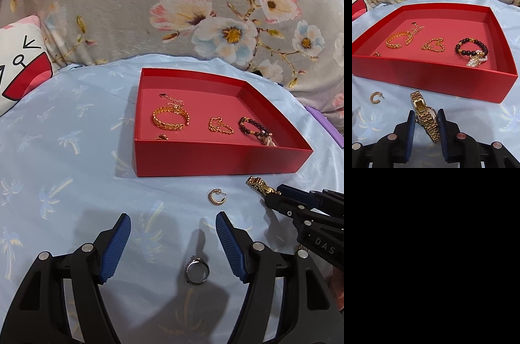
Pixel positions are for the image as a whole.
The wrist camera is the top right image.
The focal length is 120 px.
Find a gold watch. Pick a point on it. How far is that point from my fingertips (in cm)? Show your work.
Where the fingertips would meet: at (427, 117), depth ≈ 12.9 cm
Gold watch: at (424, 115), depth ≈ 12.3 cm
Forward = object depth − fingertip depth = 12.3 − 12.9 = -0.6 cm
Right of the fingertips ≈ -0.3 cm
Down from the fingertips ≈ -0.4 cm
Distance = √(forward² + right² + down²) = √((-0.6)² + (-0.3)² + (-0.4)²) = 0.8 cm
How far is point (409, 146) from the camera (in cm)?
7.5
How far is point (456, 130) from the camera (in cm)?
8.4
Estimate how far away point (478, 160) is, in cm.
5.2
